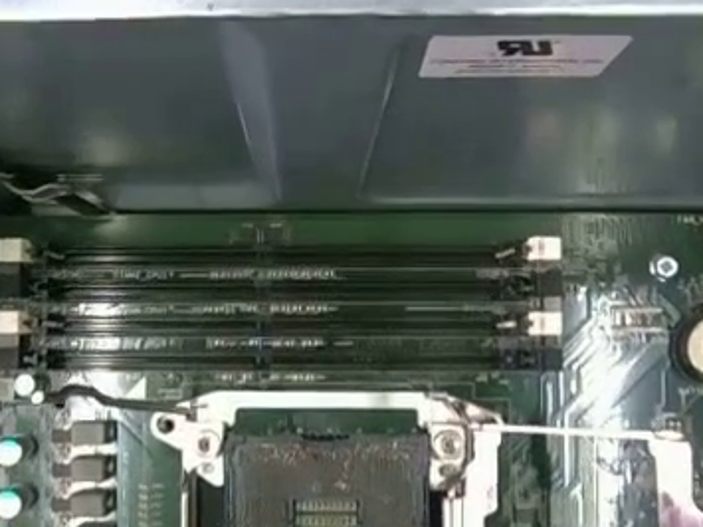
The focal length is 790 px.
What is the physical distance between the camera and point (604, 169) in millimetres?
199

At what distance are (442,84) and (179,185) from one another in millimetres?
92

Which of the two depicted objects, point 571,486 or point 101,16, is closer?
point 101,16

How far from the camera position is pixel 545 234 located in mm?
238

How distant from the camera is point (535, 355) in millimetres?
220

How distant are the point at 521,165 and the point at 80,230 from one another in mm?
127

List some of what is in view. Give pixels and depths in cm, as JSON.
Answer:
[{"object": "socket", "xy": [315, 474], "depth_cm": 22.3}]

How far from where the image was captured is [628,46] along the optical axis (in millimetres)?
120

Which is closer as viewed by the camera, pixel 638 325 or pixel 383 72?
pixel 383 72

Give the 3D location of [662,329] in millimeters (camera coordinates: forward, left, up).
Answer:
(237, -91, -20)

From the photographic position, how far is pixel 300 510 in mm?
221

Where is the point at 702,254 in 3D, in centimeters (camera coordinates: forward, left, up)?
(24.1, -10.3, 0.2)

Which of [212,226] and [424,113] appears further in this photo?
[212,226]

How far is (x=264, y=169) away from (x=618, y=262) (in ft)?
0.37

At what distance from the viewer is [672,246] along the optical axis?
0.24 metres

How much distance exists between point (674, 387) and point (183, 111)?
16.6 centimetres

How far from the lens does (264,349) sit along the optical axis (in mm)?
228

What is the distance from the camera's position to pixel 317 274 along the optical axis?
0.23 m
